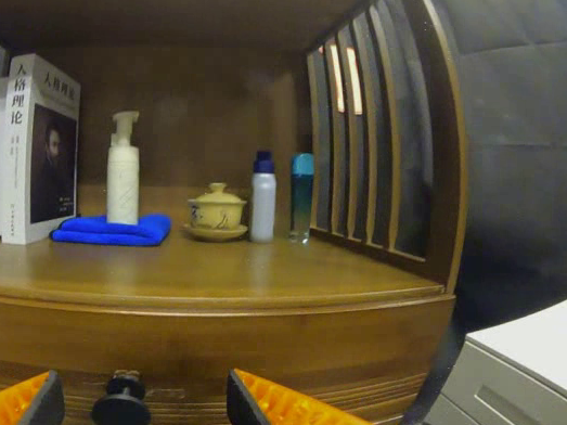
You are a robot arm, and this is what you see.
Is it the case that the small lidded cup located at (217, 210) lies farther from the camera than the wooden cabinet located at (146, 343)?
yes
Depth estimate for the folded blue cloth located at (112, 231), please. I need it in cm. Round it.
39
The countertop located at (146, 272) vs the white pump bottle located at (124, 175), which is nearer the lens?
countertop
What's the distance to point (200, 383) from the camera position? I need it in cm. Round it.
22
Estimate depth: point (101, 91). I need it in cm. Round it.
51
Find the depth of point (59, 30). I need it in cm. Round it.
41
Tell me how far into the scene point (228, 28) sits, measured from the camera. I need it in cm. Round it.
50
